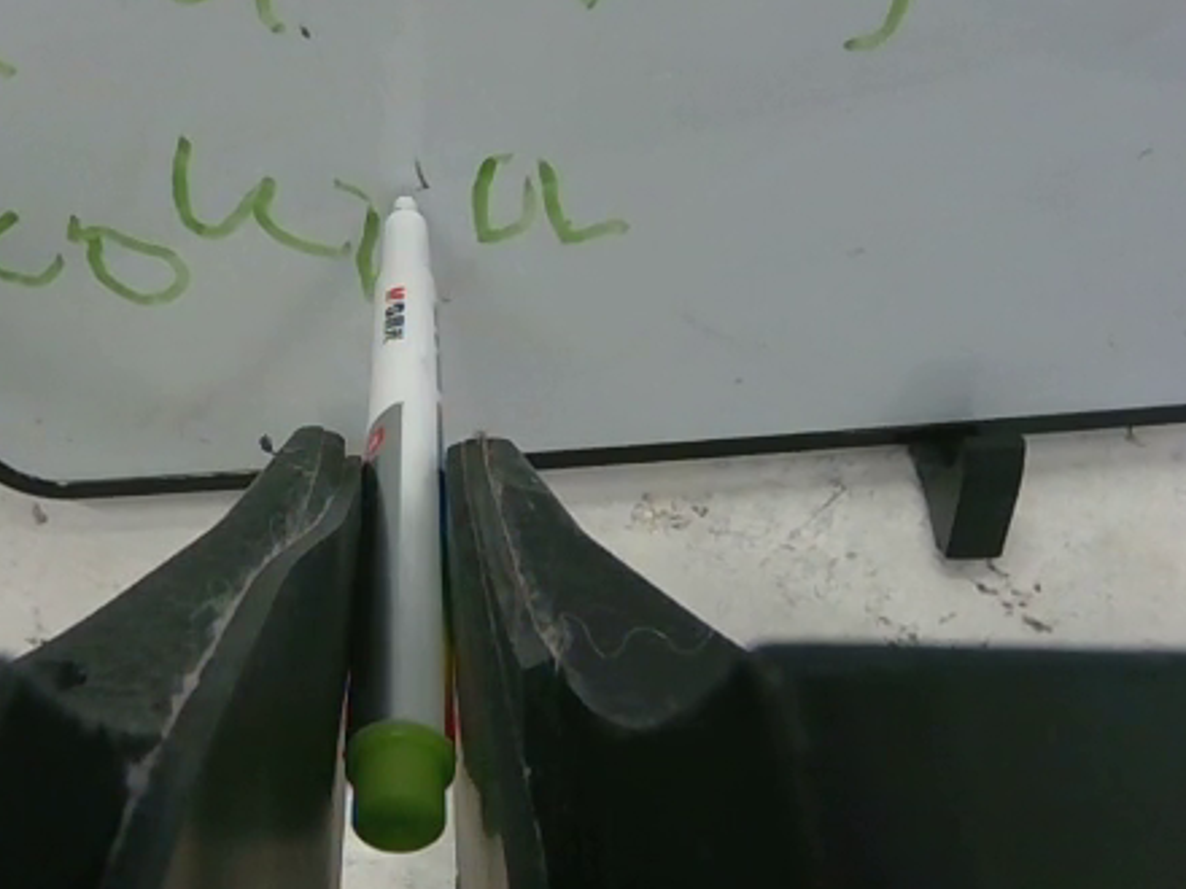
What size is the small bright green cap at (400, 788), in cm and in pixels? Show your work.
Physical span ≈ 1.0 cm
Edges: (400, 720), (400, 852)
Span in pixels = 852 − 720 = 132 px
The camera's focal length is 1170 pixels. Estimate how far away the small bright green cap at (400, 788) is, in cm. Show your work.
Distance = focal length × physical span ÷ span in pixels = 1170 × 1.0 ÷ 132 = 8.9 cm
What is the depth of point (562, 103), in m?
0.206
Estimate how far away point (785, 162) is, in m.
0.214
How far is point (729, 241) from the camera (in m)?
0.226
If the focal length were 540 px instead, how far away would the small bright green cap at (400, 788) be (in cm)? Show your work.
Distance = focal length × physical span ÷ span in pixels = 540 × 1.0 ÷ 132 = 4.1 cm
